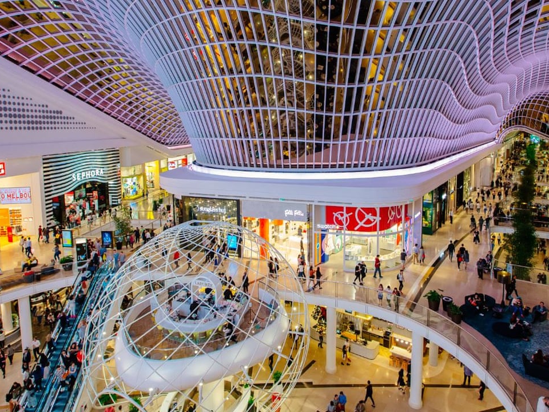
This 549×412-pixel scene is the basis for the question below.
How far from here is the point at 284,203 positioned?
26.4 m

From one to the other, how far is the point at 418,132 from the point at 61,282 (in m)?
23.2

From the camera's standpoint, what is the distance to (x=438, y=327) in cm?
1695

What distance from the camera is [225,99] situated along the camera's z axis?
90.7 feet

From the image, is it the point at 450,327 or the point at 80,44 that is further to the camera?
the point at 80,44

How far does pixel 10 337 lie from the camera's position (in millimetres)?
26022

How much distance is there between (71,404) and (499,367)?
1459 cm

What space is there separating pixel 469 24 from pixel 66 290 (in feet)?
98.2

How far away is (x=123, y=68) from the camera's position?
38250mm

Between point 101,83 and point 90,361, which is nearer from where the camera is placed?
point 90,361

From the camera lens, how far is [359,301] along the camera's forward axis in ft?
66.9

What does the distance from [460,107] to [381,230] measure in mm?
15774

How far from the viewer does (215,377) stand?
14.4 meters

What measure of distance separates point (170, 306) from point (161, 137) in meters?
38.9

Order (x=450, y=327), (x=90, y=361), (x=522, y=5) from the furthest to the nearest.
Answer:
(x=522, y=5) > (x=450, y=327) > (x=90, y=361)

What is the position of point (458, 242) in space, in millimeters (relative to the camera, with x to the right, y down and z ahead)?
(12546, 2483, 32248)

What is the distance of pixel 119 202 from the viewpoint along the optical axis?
4607 centimetres

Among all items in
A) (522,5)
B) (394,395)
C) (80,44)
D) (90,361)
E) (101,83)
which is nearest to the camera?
(90,361)

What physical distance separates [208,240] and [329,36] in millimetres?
12926

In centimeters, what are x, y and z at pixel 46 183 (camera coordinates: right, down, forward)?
(-1730, -171, 3439)

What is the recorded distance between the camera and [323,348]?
84.3ft

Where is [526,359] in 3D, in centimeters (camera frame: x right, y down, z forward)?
(747, 455, 1407)

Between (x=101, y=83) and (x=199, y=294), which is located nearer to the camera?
(x=199, y=294)
